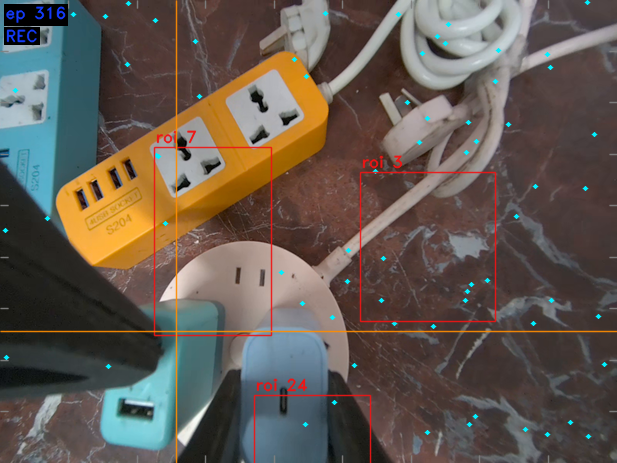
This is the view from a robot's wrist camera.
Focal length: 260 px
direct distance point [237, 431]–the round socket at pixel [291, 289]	5.9 cm
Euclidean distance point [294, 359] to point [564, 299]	16.6 cm
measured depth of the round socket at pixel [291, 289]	12.7 cm
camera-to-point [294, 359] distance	8.2 cm
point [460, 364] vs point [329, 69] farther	Point [329, 69]
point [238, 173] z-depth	13.7 cm
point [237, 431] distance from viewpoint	8.0 cm
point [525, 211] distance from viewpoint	16.8 cm
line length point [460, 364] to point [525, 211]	9.2 cm
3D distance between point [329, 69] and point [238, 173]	10.0 cm
